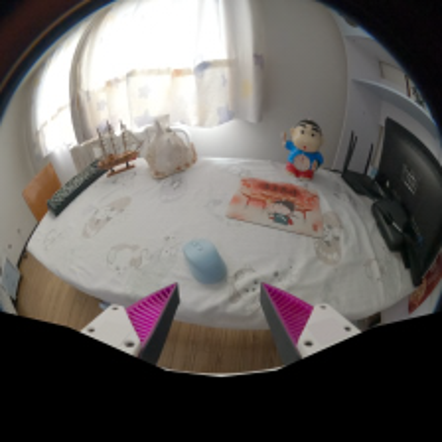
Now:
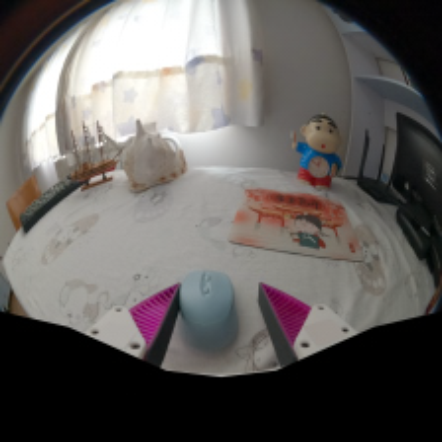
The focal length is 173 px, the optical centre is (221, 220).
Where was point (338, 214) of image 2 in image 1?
[311, 201]
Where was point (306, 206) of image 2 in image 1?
[286, 193]
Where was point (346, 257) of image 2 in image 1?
[308, 233]
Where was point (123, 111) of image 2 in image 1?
[139, 106]
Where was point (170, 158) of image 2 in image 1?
[184, 152]
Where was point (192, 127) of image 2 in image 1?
[201, 122]
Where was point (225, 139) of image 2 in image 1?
[229, 131]
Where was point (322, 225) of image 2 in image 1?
[295, 209]
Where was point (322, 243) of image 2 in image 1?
[290, 222]
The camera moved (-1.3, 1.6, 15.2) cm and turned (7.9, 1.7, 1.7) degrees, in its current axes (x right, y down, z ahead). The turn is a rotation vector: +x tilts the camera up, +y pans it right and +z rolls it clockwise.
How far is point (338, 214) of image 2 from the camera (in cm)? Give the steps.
Same point in image 1: (311, 201)
Lens distortion: too large to triangulate
Depth by eye ~ 34.0 cm
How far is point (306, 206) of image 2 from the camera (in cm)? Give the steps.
Same point in image 1: (286, 193)
Lens distortion: too large to triangulate
Depth by eye ~ 36.4 cm
